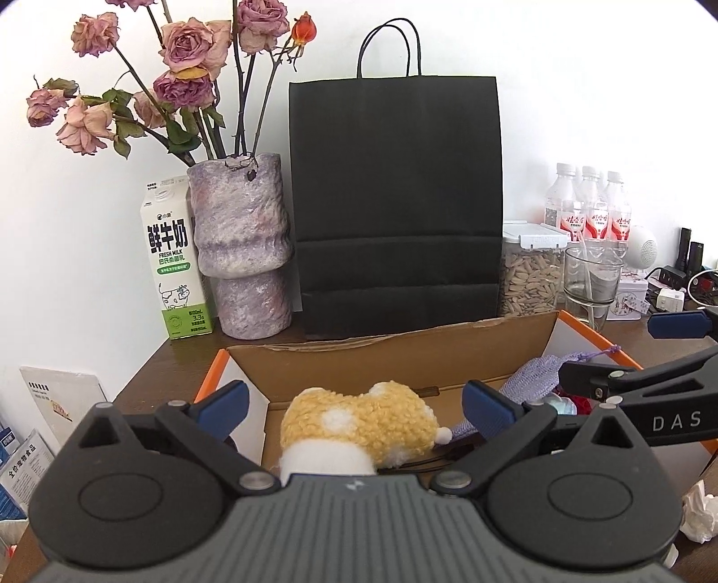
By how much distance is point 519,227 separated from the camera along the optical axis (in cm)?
43.3

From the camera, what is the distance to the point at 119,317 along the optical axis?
1.793 feet

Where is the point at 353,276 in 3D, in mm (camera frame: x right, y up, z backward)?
(-3, 29, -405)

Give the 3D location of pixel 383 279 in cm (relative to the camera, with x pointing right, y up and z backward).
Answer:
(3.2, 2.5, -40.6)

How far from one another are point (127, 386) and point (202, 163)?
0.938 ft

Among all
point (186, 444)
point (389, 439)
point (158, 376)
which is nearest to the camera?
point (186, 444)

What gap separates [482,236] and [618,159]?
0.38 meters

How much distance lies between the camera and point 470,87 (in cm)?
31.4

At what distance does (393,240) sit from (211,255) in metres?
0.22

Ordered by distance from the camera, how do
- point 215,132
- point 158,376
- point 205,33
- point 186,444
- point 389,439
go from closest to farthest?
point 186,444
point 389,439
point 205,33
point 215,132
point 158,376

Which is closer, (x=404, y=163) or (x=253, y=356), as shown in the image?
(x=253, y=356)

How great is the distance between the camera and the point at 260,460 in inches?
9.09

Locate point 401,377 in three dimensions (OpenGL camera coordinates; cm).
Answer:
(4.2, -7.1, -30.1)

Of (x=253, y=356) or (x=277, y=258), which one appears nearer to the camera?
(x=253, y=356)

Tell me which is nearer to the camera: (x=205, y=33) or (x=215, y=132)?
(x=205, y=33)

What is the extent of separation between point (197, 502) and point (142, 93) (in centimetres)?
48.9

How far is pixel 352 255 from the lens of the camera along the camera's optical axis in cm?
39.6

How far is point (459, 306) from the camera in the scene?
0.41m

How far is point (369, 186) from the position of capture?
36.9cm

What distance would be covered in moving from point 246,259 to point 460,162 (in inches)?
10.82

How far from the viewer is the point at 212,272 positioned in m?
0.39

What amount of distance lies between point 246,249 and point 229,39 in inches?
9.66

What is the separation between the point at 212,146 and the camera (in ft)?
1.12
